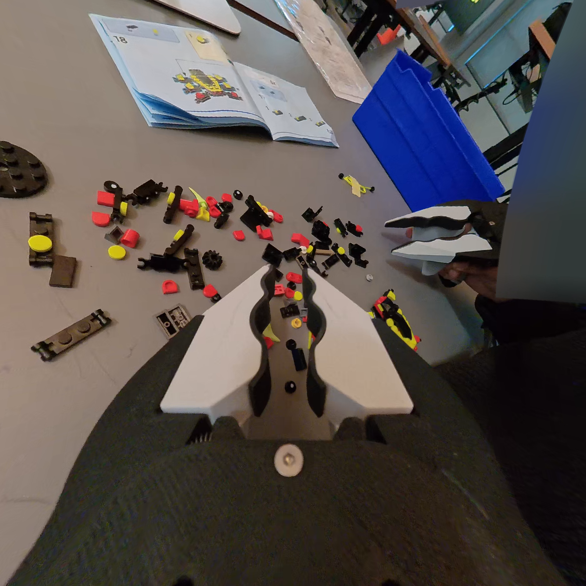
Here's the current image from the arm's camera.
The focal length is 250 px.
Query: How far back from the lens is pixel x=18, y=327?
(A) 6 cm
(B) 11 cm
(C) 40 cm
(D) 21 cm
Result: (B) 11 cm
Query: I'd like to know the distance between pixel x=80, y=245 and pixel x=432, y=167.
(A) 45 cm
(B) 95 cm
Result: (A) 45 cm
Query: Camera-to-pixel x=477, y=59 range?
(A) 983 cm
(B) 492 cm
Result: (B) 492 cm
